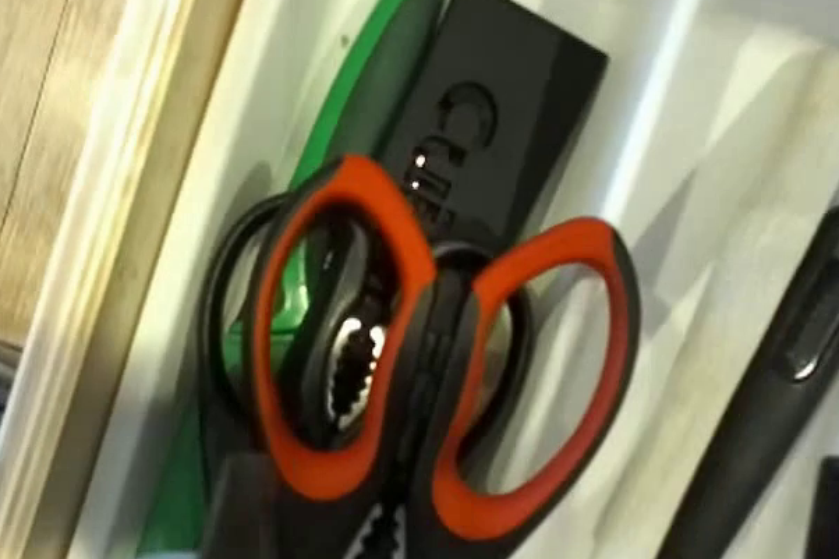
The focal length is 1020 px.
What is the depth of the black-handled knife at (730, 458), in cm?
25.5
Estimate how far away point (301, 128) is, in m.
0.275
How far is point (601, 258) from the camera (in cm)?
22.5
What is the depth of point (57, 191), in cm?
107.5
